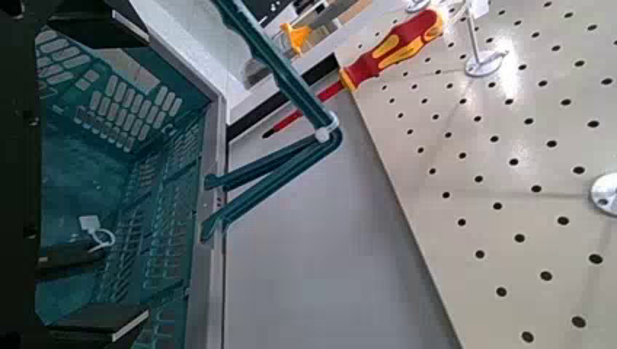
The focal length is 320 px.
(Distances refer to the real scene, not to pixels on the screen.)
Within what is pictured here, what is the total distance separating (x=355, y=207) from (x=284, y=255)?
106 millimetres

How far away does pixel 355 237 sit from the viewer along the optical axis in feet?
1.099

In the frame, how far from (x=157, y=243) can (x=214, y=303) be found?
99 millimetres

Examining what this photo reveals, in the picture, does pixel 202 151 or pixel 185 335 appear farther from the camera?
pixel 202 151

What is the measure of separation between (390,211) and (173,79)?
26.7 centimetres

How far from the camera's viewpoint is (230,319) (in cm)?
37.8

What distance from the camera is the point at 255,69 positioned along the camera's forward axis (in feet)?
1.500

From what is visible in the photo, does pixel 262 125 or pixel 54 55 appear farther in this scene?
pixel 262 125

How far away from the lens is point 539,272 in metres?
0.207

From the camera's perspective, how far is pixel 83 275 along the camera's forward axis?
10.97 inches

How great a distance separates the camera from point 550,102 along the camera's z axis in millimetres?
259

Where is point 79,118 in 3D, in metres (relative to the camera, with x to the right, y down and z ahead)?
(-0.250, -0.063, 0.338)

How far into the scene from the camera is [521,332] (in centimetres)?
19.6

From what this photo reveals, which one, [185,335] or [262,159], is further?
[262,159]

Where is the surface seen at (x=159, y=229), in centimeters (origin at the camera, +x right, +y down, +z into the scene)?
(-13.1, 4.6, 27.3)

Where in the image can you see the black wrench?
(67, 258)

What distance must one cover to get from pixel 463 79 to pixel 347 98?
0.175m

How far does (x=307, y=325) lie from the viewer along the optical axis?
316mm
